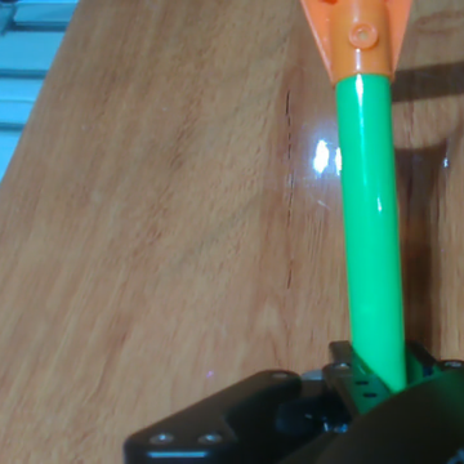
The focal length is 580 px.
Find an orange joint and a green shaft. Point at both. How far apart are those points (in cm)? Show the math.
Orange joint: pixel (357, 26), depth ≈ 17.2 cm
Green shaft: pixel (362, 90), depth ≈ 17.2 cm
Gap across the image ≈ 1.9 cm
Depth gap = 17.2 - 17.2 = 0.0 cm
Distance = sqrt(gap across the image^2 + depth gap^2) = sqrt(1.9^2 + 0.0^2) = 1.9 cm
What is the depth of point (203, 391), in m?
0.287
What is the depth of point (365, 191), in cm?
17.1
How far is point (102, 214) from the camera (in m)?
0.346
